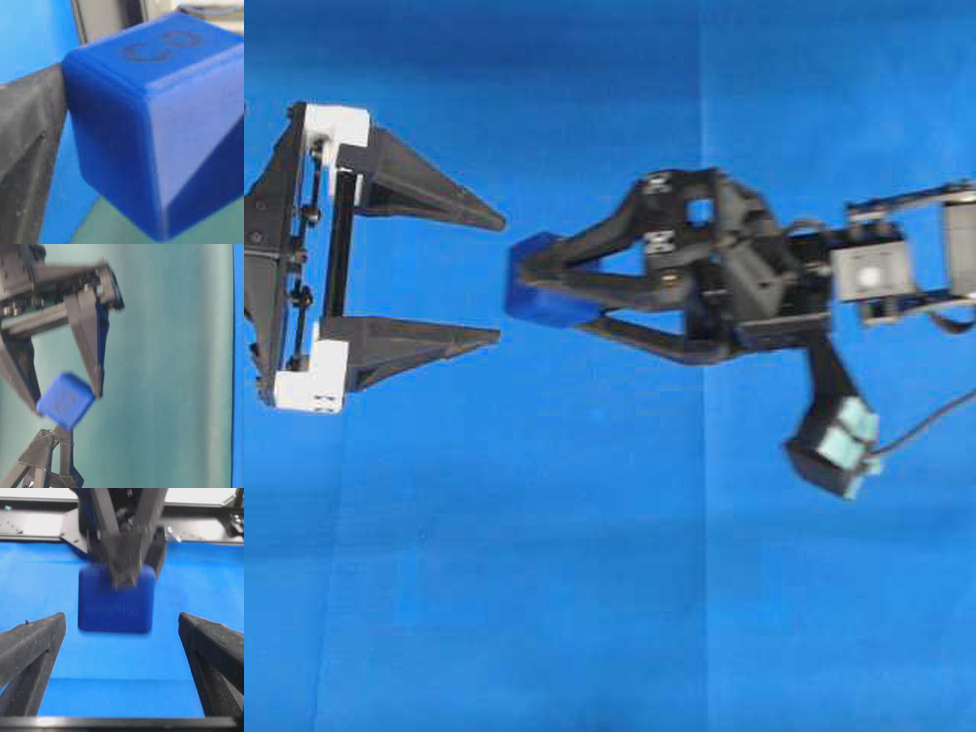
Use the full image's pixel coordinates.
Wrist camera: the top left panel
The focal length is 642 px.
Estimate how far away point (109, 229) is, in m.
0.674
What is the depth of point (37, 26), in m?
0.586
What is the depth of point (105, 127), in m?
0.142
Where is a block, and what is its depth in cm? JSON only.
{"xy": [168, 126], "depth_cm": 13.0}
